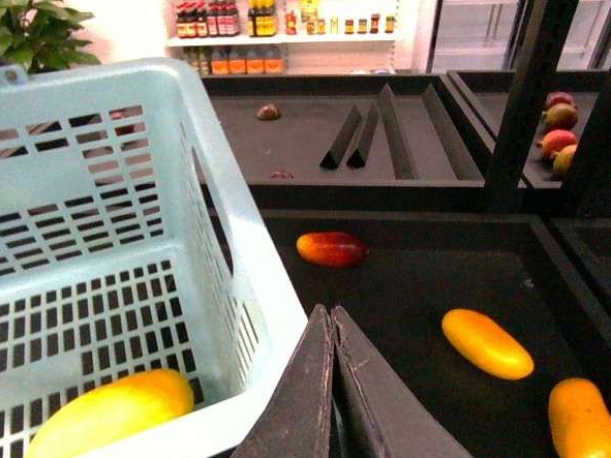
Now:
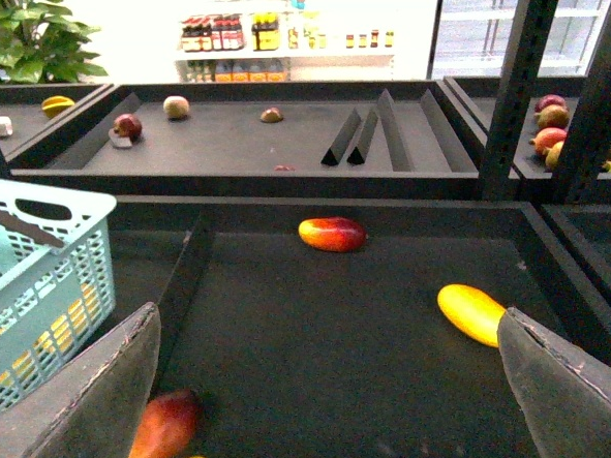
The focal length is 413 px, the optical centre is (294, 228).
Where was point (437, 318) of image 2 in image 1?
[442, 344]
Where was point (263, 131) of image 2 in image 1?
[260, 130]
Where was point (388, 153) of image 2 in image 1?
[389, 155]
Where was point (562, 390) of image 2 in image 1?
on the gripper
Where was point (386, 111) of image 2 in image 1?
[387, 107]
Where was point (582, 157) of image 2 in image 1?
[596, 167]
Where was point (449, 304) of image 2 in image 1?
[454, 331]
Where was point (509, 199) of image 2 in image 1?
[516, 211]
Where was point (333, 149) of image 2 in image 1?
[332, 151]
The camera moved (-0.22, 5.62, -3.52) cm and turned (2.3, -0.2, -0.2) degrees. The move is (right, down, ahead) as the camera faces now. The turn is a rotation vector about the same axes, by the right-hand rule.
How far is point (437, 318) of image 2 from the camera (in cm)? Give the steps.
In image 1: (442, 344)
Lens distortion: small
With the camera's turn undone = (442, 344) rotated by (-2.3, 0.2, 0.2) degrees = (445, 363)
Disparity in y = 363 - 318 = 45 px
Pixels from centre = 363 - 228 = 135 px
Depth = (focal length * move down - pixels from centre * move ahead) / disparity = (413 * 5.62 - 135 * (-3.52)) / 45 = (2321.06 - (-475.2)) / 45 = 2796.26 / 45 = 62.1 cm
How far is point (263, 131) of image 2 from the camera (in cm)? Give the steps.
In image 1: (260, 130)
Lens distortion: small
With the camera's turn undone = (260, 130) rotated by (-2.3, 0.2, 0.2) degrees = (262, 147)
Disparity in y = 147 - 131 = 16 px
Pixels from centre = 147 - 228 = -81 px
Depth = (focal length * move down - pixels from centre * move ahead) / disparity = (413 * 5.62 - (-81) * (-3.52)) / 16 = (2321.06 - 285.12) / 16 = 2035.94 / 16 = 127.2 cm
